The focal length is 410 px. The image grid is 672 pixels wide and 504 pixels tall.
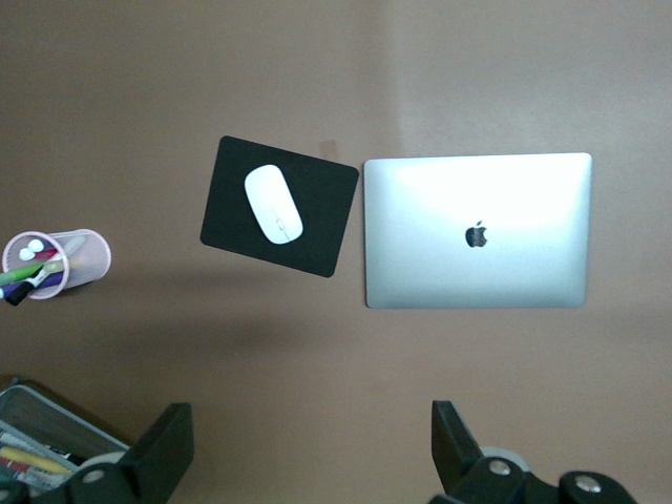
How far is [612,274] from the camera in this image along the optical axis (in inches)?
21.90

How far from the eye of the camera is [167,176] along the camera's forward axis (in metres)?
0.596

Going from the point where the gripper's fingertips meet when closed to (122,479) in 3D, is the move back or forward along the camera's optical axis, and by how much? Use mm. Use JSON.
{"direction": "back", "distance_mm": 61}

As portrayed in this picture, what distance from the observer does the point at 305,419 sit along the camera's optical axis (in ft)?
2.047

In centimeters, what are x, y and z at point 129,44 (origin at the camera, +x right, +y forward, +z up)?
(-30.0, 57.7, 30.3)

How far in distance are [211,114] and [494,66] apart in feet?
1.291

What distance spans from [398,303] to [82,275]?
452mm

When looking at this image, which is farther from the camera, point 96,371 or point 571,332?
point 96,371

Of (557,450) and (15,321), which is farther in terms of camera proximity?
(15,321)

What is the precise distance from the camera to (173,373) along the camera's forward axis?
63.4 centimetres

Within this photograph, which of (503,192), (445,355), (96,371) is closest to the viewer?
(503,192)

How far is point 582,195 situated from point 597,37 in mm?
203

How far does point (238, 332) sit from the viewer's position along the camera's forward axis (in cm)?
61.6

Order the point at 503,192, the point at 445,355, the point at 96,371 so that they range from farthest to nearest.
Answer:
the point at 96,371, the point at 445,355, the point at 503,192

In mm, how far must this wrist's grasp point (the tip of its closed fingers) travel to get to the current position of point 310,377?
468

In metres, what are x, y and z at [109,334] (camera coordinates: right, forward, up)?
(-0.362, 0.636, -0.123)

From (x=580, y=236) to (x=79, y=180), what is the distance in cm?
72.8

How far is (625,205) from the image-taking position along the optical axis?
21.40 inches

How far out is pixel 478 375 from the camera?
0.591m

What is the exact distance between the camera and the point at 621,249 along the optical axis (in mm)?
551

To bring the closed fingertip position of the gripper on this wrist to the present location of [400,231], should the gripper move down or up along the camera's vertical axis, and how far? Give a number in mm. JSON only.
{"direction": "up", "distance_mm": 97}

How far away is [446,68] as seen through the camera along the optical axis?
1.780 ft

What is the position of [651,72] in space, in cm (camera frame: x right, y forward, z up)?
(40.2, 52.1, 23.7)

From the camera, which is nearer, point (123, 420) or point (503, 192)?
point (503, 192)

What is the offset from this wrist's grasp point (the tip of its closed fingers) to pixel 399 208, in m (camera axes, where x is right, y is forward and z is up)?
(0.094, 0.402, 0.129)

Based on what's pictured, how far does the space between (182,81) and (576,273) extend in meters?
0.615

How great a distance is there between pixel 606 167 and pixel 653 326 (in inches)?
9.08
